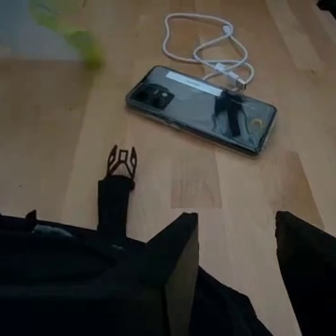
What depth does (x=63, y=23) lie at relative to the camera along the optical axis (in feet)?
1.451

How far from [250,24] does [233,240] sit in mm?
379

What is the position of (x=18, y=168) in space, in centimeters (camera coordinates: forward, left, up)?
(27.8, 12.7, -0.1)

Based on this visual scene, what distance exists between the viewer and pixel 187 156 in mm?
292

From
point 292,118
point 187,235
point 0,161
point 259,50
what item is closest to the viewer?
point 187,235

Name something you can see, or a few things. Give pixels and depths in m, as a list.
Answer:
- phone (200, 98): 0.333 m
- buckle (120, 168): 0.277 m

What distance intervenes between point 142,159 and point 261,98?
16.9 centimetres

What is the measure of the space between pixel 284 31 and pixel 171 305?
1.658 ft

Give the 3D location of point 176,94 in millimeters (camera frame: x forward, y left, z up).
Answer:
(335, -11, 80)

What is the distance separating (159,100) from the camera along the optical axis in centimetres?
32.9

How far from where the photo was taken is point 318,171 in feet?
0.927

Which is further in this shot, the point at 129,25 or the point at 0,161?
the point at 129,25

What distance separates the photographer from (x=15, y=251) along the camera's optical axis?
0.217 meters

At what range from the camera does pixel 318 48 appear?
434mm

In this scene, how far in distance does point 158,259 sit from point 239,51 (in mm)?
407

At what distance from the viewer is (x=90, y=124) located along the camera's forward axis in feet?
1.037

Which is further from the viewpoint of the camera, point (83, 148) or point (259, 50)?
point (259, 50)

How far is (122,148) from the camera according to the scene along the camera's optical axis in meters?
0.295
